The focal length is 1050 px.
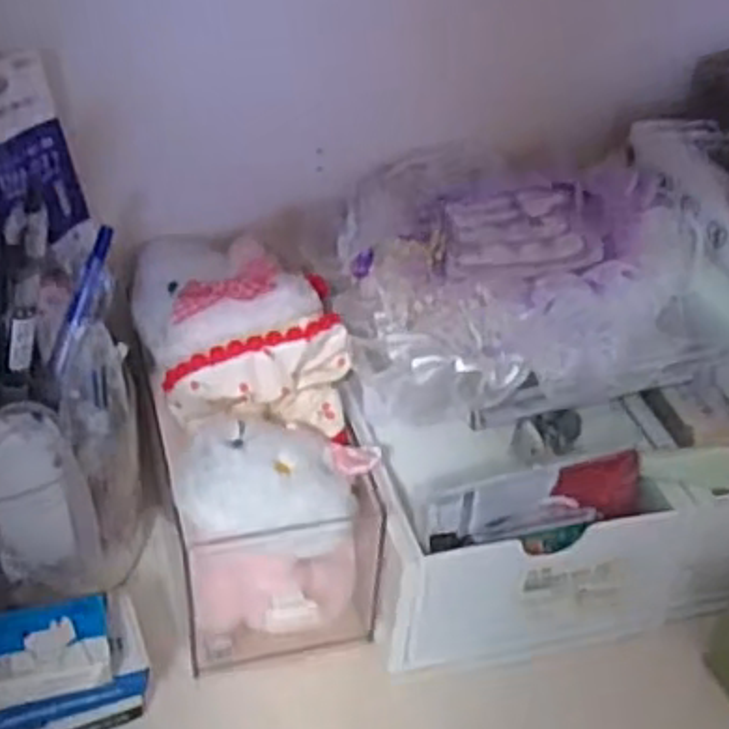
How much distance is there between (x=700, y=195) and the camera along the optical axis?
0.43m

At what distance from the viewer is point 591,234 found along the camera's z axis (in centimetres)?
42.3

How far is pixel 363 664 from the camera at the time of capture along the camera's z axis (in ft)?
1.30

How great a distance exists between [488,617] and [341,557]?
61 millimetres

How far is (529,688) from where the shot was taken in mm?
390

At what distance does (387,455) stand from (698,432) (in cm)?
12.4

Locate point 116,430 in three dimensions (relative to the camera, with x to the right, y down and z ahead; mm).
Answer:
(-97, 26, 410)

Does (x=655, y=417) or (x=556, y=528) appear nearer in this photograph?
(x=556, y=528)

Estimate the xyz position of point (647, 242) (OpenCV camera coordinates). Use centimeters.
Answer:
(11.1, -4.8, 41.4)

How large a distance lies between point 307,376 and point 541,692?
0.15 metres

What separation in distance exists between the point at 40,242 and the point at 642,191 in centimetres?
24.2

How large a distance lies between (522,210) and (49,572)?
0.794 ft

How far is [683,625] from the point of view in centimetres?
42.0

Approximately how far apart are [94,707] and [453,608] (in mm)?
134

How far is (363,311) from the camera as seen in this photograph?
1.376 ft

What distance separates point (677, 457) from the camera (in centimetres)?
40.1

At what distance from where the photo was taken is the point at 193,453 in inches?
14.60

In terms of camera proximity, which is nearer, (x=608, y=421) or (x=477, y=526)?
(x=477, y=526)

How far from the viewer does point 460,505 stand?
0.37 meters

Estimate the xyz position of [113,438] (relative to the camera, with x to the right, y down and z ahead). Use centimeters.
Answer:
(-9.9, 2.9, 41.2)

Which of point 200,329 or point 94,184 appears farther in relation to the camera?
point 94,184
